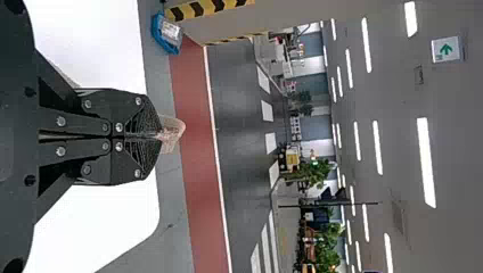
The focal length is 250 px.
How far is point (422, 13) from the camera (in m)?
3.120
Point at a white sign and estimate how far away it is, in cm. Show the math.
Position in the image: (444, 47)
Endpoints: (444, 37), (447, 60)
Apparent size = sqrt((447 - 444)**2 + (60 - 37)**2) = 23 px
Physical size ~ 22.4 cm
Depth = focal length * physical size / apparent size = 250 * 22.4 / 23 = 243.5 cm
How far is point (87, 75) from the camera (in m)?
0.366
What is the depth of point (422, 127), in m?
3.432
